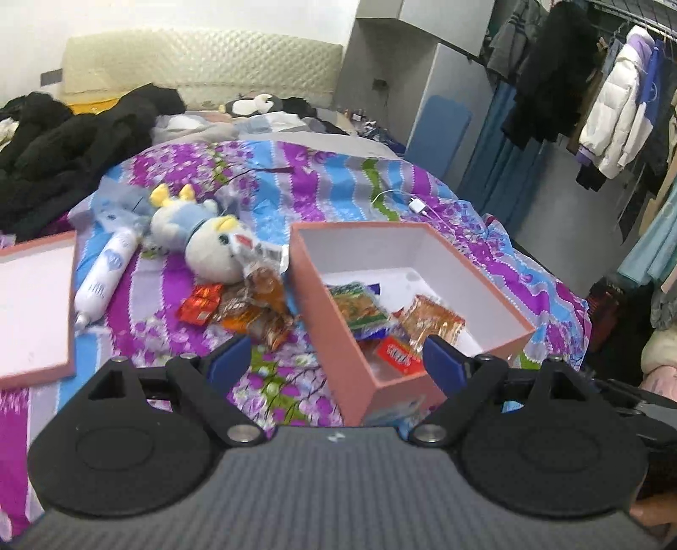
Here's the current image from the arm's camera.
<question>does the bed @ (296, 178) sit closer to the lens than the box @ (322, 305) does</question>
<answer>nope</answer>
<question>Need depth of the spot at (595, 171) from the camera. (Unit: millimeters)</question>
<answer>1278 millimeters</answer>
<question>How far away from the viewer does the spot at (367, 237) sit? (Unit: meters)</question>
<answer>0.639 meters</answer>
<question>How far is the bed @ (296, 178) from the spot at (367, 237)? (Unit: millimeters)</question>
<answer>316 millimeters</answer>
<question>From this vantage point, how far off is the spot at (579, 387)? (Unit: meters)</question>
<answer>0.067 meters</answer>
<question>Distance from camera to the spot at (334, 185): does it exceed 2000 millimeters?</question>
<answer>nope</answer>
